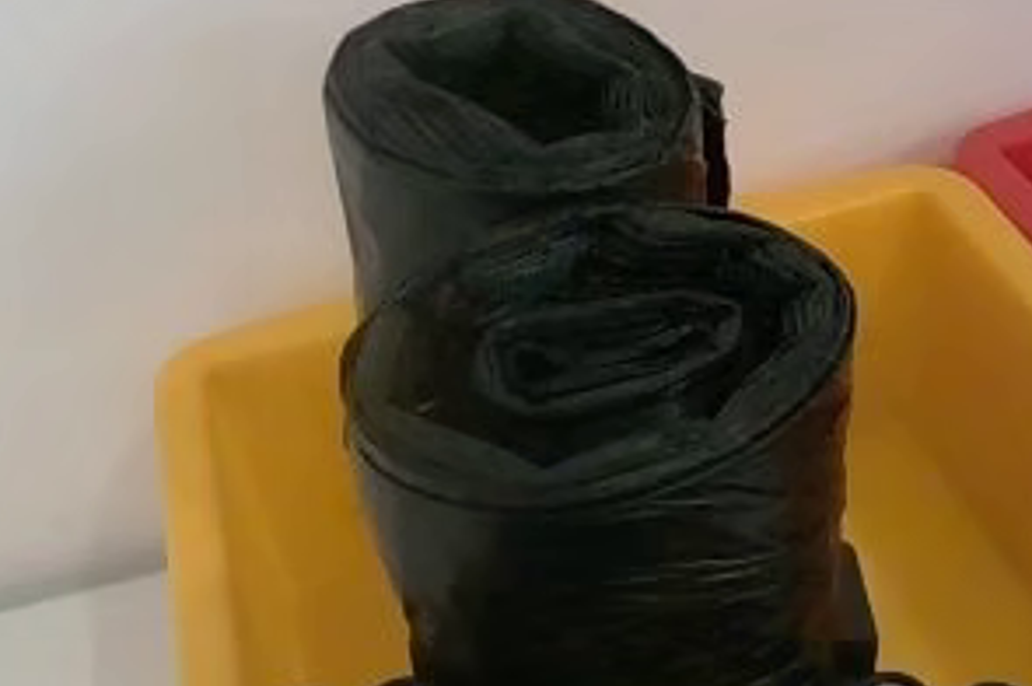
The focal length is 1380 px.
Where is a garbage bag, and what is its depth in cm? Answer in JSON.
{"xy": [592, 512], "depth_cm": 12.7}
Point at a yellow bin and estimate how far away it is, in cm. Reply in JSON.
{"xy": [236, 512], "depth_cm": 27.2}
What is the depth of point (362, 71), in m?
0.166
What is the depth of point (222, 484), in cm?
27.1
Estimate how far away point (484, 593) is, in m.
0.138
